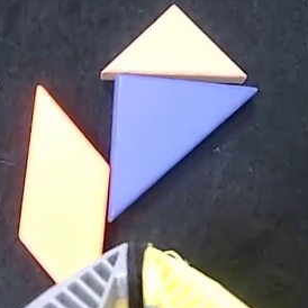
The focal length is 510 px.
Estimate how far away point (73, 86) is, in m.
0.169
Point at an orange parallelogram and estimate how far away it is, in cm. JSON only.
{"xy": [61, 188], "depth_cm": 15.9}
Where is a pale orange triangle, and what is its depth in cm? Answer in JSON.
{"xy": [175, 51], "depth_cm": 16.9}
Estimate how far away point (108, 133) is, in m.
0.169
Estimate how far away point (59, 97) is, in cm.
16.8
